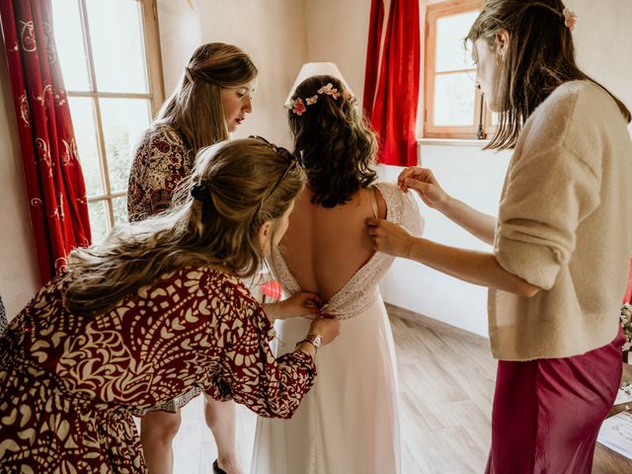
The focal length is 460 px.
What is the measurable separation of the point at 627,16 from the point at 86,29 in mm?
2499

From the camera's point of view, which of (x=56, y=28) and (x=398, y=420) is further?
(x=56, y=28)

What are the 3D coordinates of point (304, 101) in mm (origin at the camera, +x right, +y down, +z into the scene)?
(-28, -339, 1138)

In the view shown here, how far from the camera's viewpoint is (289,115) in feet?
3.91

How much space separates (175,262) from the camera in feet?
2.75

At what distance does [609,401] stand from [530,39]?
0.82 metres

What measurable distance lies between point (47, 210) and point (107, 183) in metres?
0.49

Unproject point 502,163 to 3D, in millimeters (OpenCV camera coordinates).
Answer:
(1033, -408, 2527)

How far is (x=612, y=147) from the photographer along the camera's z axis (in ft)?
2.69

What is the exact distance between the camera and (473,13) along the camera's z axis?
262 cm

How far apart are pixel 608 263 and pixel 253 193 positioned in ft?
2.35

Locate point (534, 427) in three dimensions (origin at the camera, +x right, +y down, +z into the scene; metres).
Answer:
(0.48, 0.42, 1.00)

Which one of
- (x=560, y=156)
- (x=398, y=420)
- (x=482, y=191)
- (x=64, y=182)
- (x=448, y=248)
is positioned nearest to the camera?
(x=560, y=156)

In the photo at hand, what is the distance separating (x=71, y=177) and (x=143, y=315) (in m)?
1.46

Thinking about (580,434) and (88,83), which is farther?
(88,83)

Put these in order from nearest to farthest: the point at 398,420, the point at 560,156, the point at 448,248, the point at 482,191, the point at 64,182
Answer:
the point at 560,156 < the point at 448,248 < the point at 398,420 < the point at 64,182 < the point at 482,191

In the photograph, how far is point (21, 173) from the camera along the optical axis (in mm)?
1874

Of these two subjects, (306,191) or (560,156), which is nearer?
(560,156)

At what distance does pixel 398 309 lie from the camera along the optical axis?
3.33 metres

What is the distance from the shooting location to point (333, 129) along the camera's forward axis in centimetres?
114

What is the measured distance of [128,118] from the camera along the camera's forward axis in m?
2.48

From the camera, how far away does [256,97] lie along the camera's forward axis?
10.0 feet

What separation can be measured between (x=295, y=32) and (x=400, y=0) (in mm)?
887
